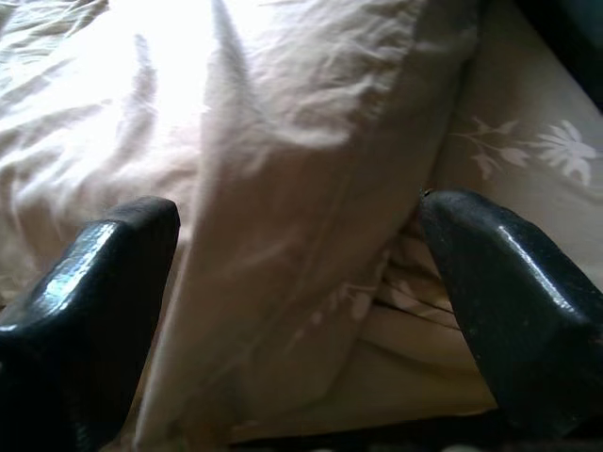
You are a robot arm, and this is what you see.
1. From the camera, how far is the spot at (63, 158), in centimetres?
24.1 centimetres
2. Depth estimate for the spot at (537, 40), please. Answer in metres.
0.386 metres
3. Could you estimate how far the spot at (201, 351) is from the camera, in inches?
6.8 inches
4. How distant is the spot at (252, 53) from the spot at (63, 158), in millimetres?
138 millimetres
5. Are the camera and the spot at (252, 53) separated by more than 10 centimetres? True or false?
true
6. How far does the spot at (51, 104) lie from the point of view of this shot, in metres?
0.288 metres
